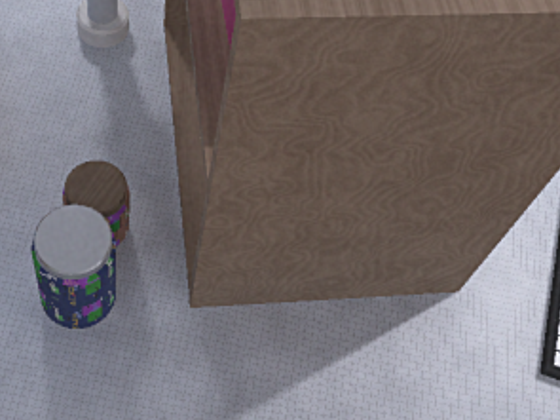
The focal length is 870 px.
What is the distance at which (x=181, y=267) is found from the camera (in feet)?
3.331

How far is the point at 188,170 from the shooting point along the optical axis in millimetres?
1060

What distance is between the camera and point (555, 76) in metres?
0.678

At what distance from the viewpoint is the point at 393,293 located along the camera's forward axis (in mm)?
1036

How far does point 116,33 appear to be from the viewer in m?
1.130
